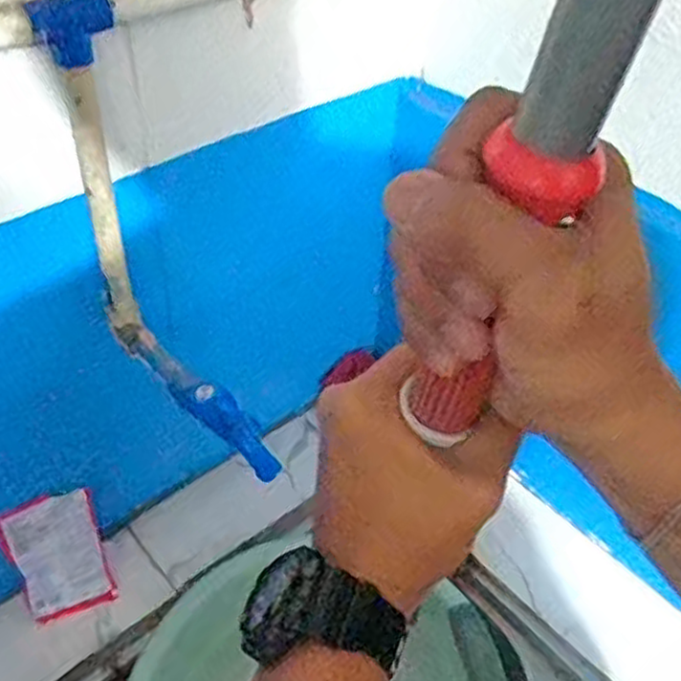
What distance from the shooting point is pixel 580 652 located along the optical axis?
2.512ft

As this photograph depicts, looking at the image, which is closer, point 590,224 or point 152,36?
point 590,224

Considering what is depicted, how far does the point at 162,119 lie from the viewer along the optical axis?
59.6cm

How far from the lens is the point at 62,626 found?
2.466 feet

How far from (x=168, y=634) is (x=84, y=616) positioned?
0.093 metres

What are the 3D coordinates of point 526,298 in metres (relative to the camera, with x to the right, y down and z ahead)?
(0.055, -0.012, 0.219)

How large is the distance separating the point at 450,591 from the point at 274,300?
357mm

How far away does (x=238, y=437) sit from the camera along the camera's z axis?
55.3 cm

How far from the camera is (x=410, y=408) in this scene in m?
0.311

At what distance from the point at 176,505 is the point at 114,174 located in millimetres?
423

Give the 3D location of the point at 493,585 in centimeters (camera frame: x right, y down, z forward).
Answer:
(16.8, 27.0, 81.7)

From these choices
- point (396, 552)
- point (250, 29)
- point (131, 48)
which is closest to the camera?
point (396, 552)

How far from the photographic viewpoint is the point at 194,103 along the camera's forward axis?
2.008ft

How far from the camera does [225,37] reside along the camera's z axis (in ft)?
1.953

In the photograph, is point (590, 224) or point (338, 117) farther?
point (338, 117)

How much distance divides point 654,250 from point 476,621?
384mm

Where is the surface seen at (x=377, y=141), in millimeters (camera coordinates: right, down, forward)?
(39, -211, 785)

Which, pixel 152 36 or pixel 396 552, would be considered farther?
pixel 152 36

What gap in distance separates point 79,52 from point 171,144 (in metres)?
0.124

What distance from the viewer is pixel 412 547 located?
305 millimetres

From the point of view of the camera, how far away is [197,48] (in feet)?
1.917

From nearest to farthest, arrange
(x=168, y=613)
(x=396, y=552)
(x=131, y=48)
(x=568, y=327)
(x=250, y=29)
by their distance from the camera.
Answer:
1. (x=568, y=327)
2. (x=396, y=552)
3. (x=131, y=48)
4. (x=250, y=29)
5. (x=168, y=613)
